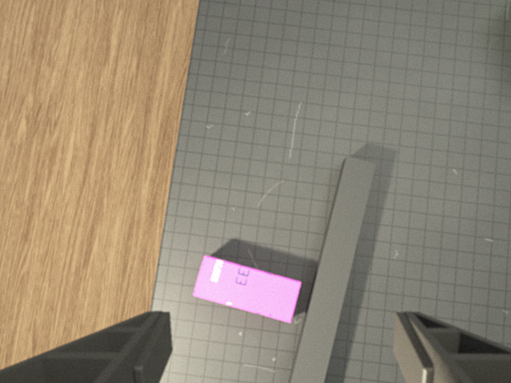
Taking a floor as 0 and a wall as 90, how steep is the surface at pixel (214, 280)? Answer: 0 degrees
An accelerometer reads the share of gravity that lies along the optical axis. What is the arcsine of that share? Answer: 81 degrees
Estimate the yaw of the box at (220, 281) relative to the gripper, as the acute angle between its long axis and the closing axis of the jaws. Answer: 15 degrees
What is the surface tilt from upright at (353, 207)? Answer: 90 degrees
